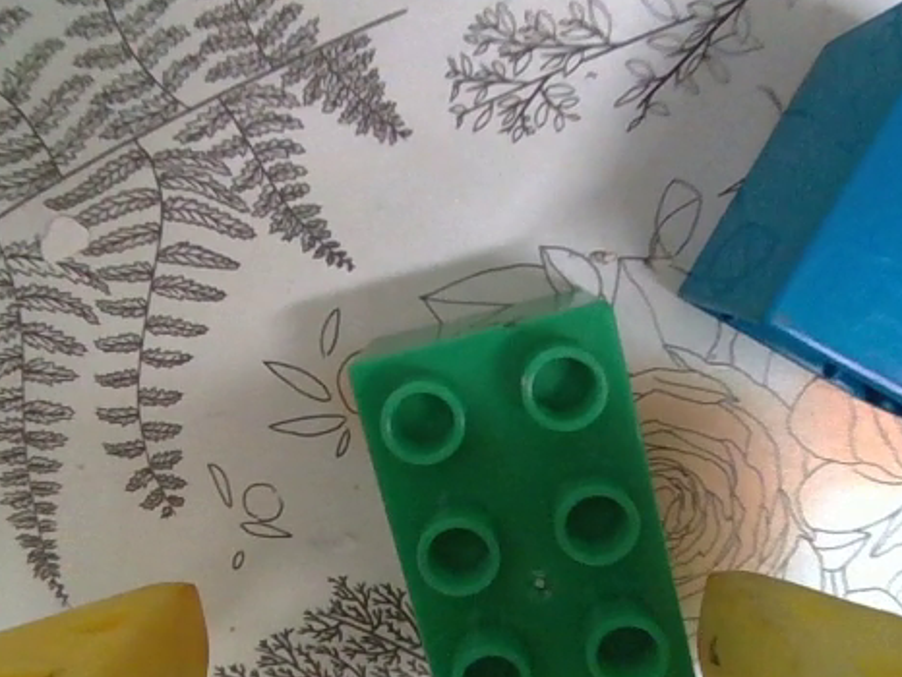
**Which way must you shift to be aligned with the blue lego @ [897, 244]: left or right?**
right

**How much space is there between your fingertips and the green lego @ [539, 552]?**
1.5 cm

